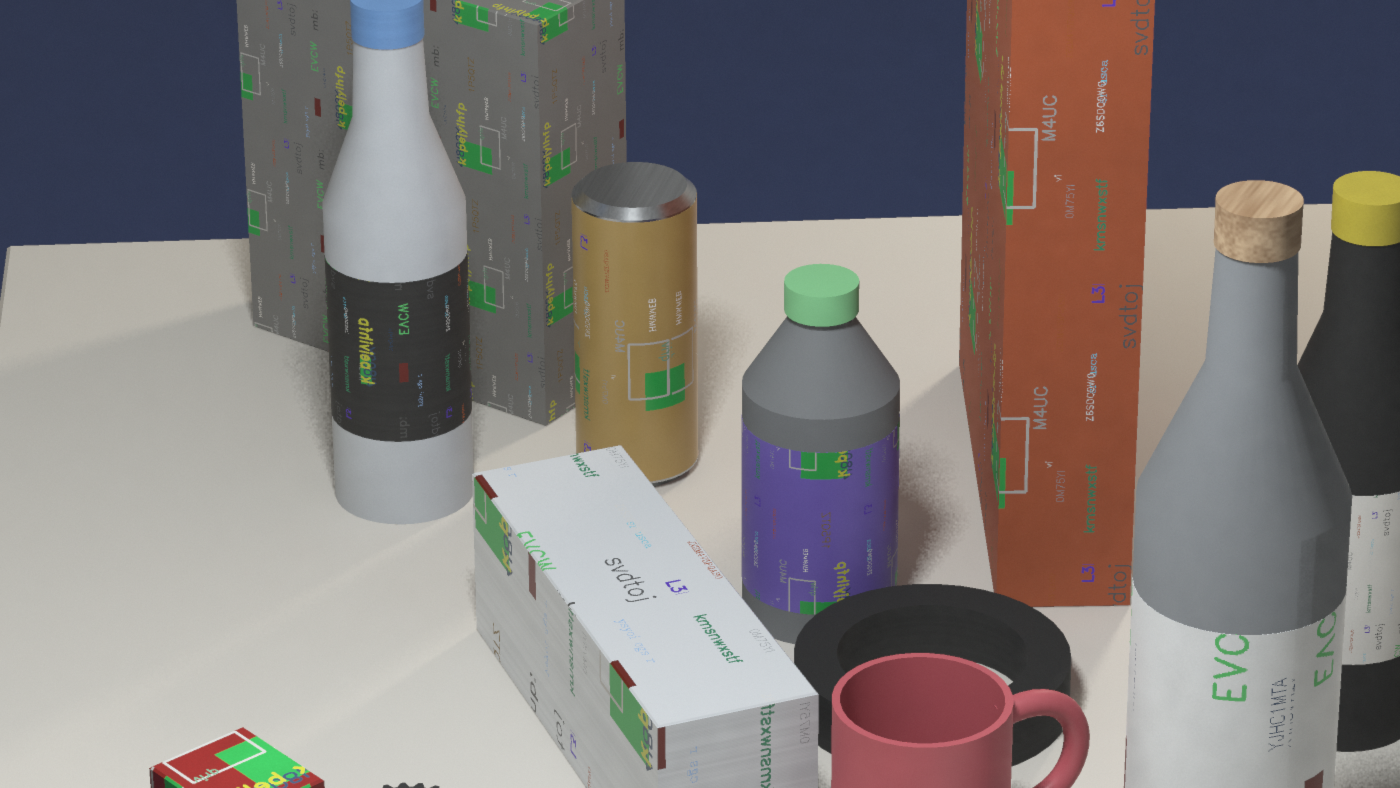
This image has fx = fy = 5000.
Judge whether the bottle at <397, 287> lies more than 3 metres away from the camera. Answer: no
what depth is the can at <636, 316> at
Use a full sentence. Answer: In this image, the depth of the can at <636, 316> is roughly 2.11 metres.
depth check: the point at <280, 146> vs the box at <632, 633>, which is farther
Use a full sentence. Answer: As for the point at <280, 146> and the box at <632, 633>, the farther away is the point at <280, 146>.
How far is the point at <823, 487> from me, looking through this camera? Use a full sentence. Answer: The camera sees the point at <823, 487> at a depth of 2.00 metres.
Estimate, in the real 3D scene, the distance from the point at <530, 253> to the box at <632, 633>. Use a full sentence. Answer: distance from the point at <530, 253> to the box at <632, 633> is roughly 0.31 metres
